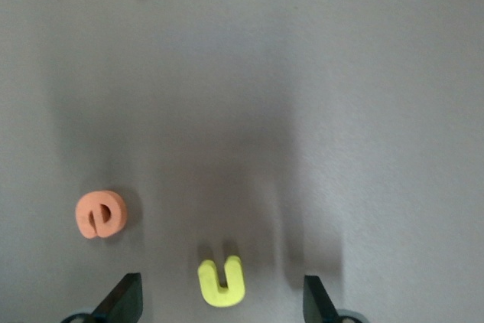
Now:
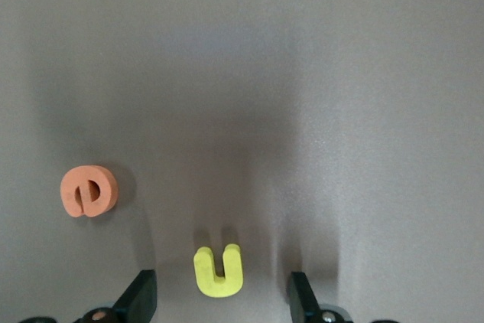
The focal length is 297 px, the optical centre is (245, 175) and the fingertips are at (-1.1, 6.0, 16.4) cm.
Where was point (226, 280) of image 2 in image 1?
[229, 290]
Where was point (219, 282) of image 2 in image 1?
[222, 293]
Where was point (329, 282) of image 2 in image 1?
[333, 285]
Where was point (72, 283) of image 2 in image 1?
[88, 300]
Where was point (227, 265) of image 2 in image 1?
[229, 275]
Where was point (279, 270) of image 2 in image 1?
[281, 278]
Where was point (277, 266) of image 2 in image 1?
[278, 274]
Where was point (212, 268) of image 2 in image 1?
[215, 279]
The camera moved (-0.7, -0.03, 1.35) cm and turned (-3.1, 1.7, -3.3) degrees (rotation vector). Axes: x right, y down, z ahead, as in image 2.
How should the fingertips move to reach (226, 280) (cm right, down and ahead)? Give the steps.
Same point in image 1: (229, 290)
Lens distortion: small
With the camera's turn undone = (229, 290) rotated by (3.1, -1.7, 3.3) degrees = (215, 271)
Parallax in x = 215 - 226 = -11 px
Pixels from centre = 215 - 245 = -30 px
Depth = (focal length × move right - pixels from centre × move ahead) / parallax = (297 × (-0.7) - (-30) × 1.35) / (-11) = (-207.9 - (-40.5)) / (-11) = -167.4 / (-11) = 15.2 cm
Right of the camera = (x - centre x) × depth / focal length = (226 - 245) × 15.2 / 297 = -1.0 cm
Down from the camera = (y - centre y) × depth / focal length = (280 - 175) × 15.2 / 297 = 5.4 cm
Offset = (right, down, depth) - fingertips = (-1.0, 5.4, 15.2) - (-1.1, 6.0, 16.4) = (0.1, -0.6, -1.2) cm
Would the fingertips close on that exact spot? yes
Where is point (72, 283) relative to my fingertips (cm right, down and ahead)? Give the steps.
Same point in image 1: (88, 300)
Lens distortion: small
With the camera's turn undone = (88, 300) rotated by (3.1, -1.7, 3.3) degrees = (73, 274)
Parallax in y = 274 - 283 = -9 px, too small to triangulate
Depth by eye ≈ 15.5 cm
Right of the camera = (x - centre x) × depth / focal length = (72 - 245) × 15.5 / 297 = -9.0 cm
Down from the camera = (y - centre y) × depth / focal length = (283 - 175) × 15.5 / 297 = 5.6 cm
Offset = (right, down, depth) - fingertips = (-9.0, 5.6, 15.5) - (-1.1, 6.0, 16.4) = (-7.9, -0.4, -0.9) cm
Would the fingertips close on that exact spot? no
